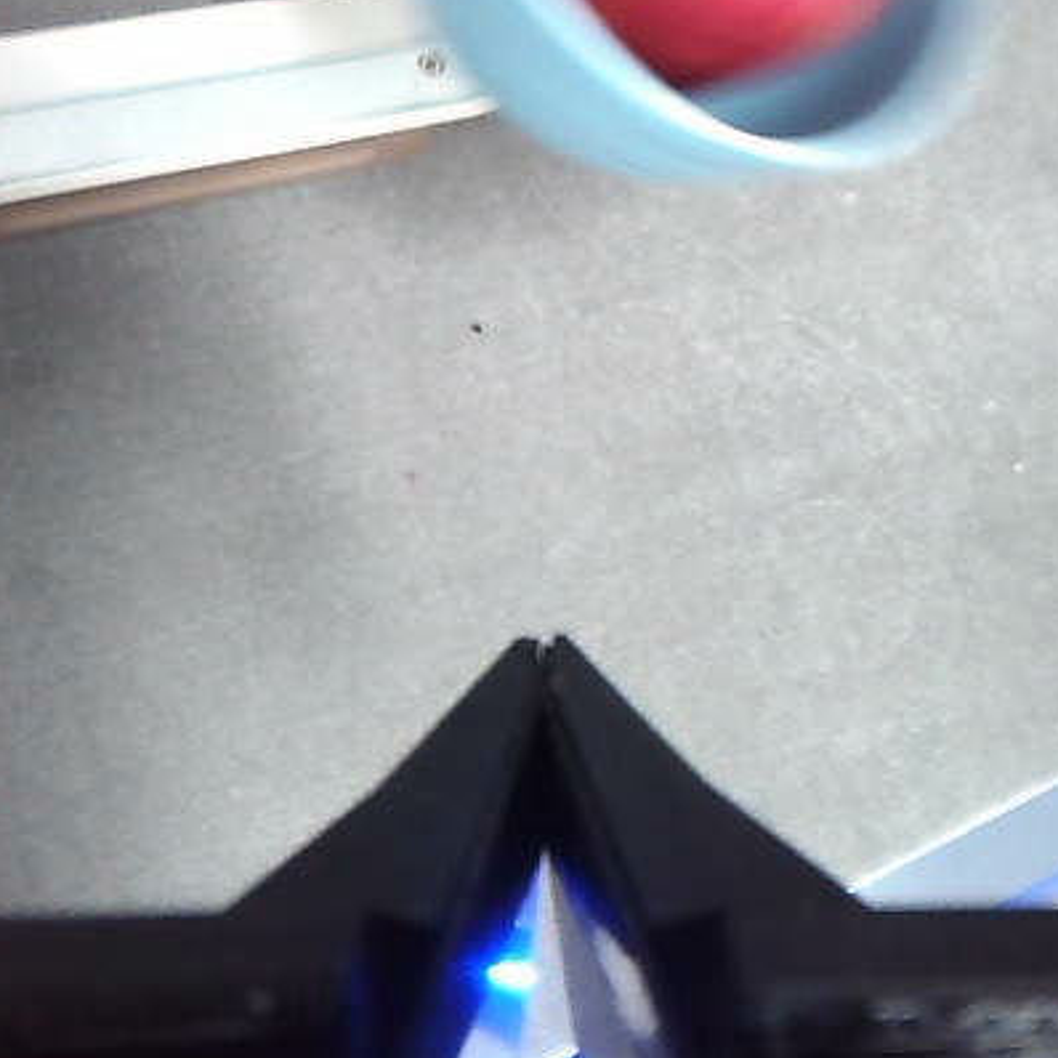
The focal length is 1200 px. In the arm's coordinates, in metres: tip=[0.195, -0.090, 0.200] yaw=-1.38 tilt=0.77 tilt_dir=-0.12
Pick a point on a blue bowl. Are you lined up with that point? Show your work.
Blue bowl: at (506, 3)
Where the gripper would land, going straight down: (321, 826)
Offset right in the image ≈ 0.010 m
Offset up in the image ≈ 0.141 m
Image right, in the arm's axes = (cos(yaw), sin(yaw)) = (cos(-1.38), sin(-1.38)) = (0.190, -0.982)
Image up, in the arm's axes = (-sin(yaw), cos(yaw)) = (0.982, 0.190)
Move = offset right × image right + offset up × image up = 0.010 × (0.190, -0.982) + 0.141 × (0.982, 0.190) = (0.140, 0.017) m
Goal = tip + move = (0.195, -0.090) + (0.140, 0.017) = (0.335, -0.073) m
Distance to move = √(0.140² + 0.017²) = 0.141 m
Lined up (within 0.02 m)? 0.141 ≥ 0.02, so no
